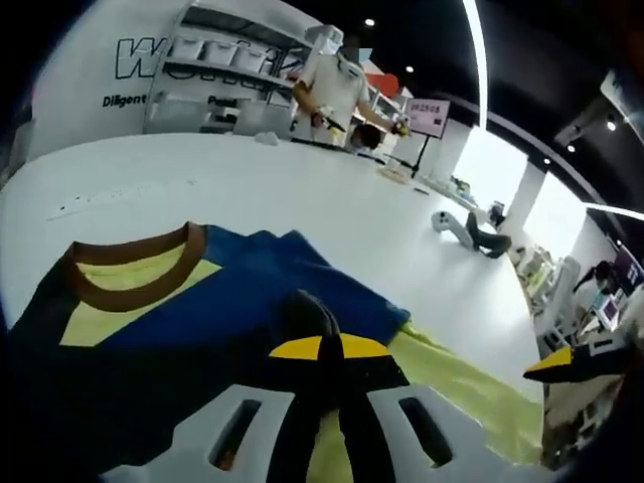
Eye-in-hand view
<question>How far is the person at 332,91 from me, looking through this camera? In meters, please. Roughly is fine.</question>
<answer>1.06 meters</answer>
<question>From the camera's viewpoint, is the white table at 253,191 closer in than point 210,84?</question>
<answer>yes</answer>
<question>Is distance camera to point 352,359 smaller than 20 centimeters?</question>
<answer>yes</answer>
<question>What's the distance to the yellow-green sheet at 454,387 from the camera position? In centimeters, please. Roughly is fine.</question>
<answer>12 centimeters</answer>
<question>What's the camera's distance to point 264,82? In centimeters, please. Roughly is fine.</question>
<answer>181 centimeters</answer>
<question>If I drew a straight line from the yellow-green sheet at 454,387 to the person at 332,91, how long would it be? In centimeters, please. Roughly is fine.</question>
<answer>140 centimeters</answer>
